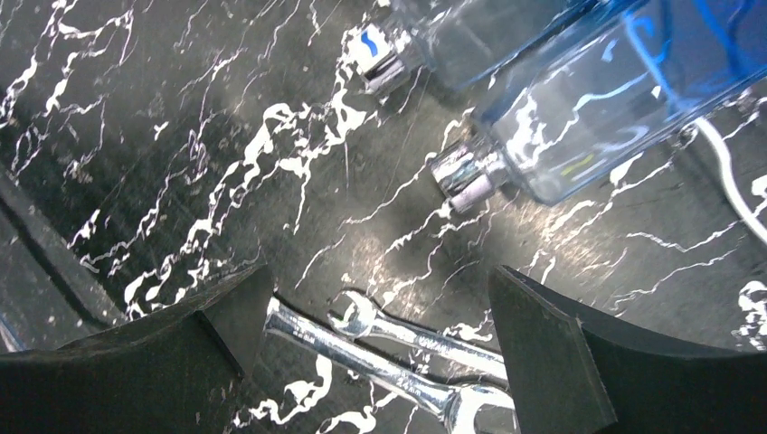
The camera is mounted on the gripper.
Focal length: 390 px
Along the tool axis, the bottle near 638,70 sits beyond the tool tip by 2.7 in.
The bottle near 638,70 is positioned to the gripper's right.
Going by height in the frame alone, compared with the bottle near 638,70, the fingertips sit lower.
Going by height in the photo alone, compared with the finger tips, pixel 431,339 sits lower.
